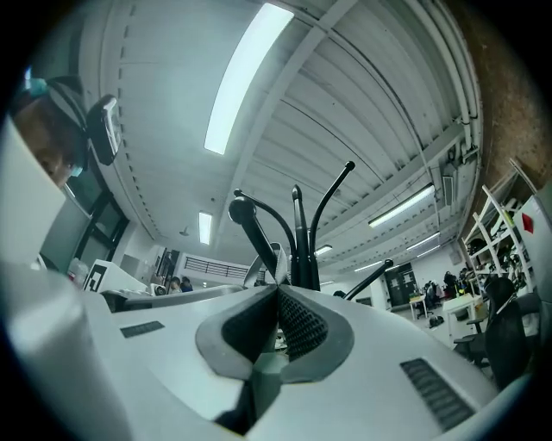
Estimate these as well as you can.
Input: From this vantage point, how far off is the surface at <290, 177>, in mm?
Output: Approx. 1699 mm
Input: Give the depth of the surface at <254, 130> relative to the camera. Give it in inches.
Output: Approx. 39.8 in
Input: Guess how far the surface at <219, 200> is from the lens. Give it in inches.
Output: Approx. 81.8 in
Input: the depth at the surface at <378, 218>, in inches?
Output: Approx. 72.9 in
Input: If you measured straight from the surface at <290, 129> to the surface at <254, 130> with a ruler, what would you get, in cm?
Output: Approx. 39.8 cm
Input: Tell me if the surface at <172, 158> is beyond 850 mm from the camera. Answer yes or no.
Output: Yes
